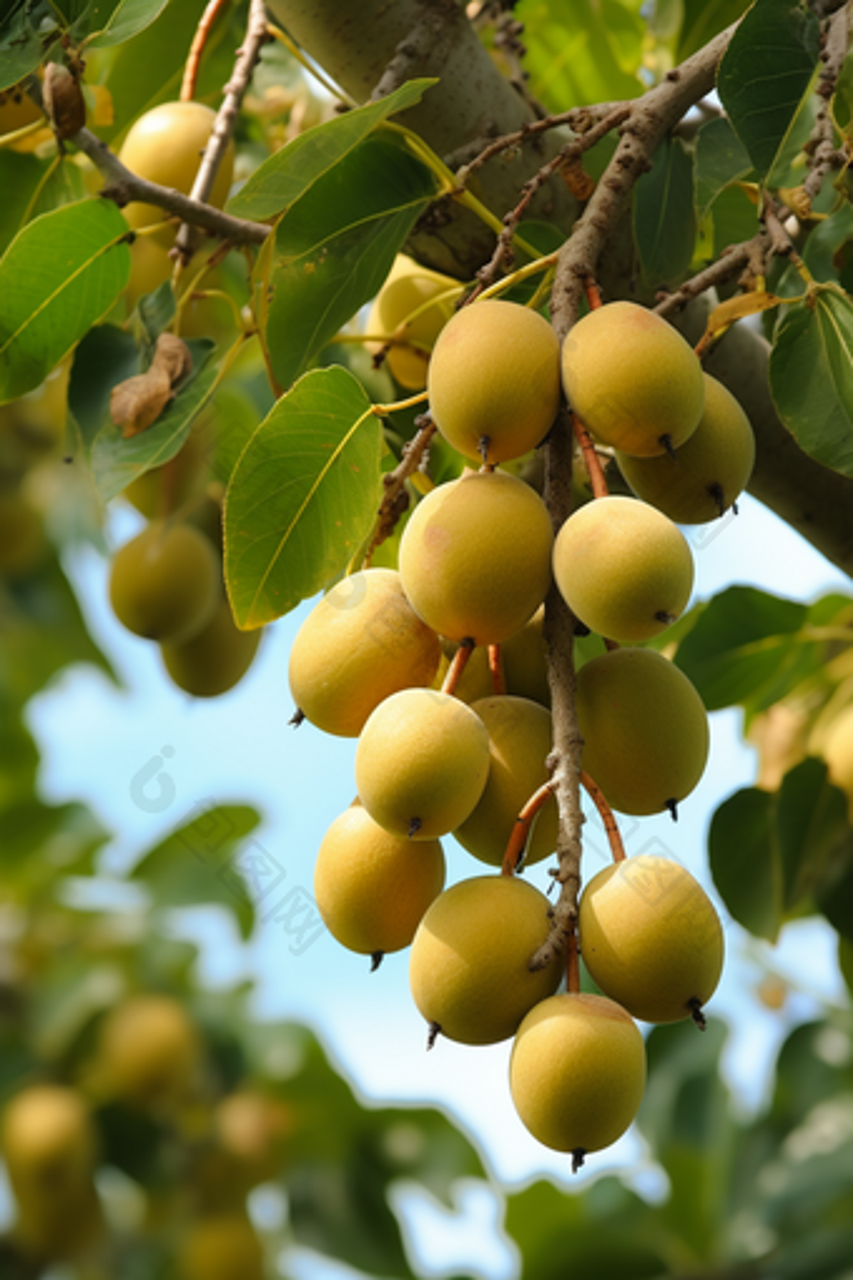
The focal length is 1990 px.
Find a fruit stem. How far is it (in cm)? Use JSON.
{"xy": [605, 816], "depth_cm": 44.9}
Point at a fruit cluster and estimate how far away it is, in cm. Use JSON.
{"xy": [508, 731], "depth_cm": 46.3}
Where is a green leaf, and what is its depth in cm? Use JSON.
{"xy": [302, 495], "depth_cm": 51.4}
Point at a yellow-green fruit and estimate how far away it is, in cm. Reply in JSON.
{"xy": [477, 558], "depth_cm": 44.6}
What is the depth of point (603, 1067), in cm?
41.2
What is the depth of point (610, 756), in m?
0.464
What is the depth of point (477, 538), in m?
0.448
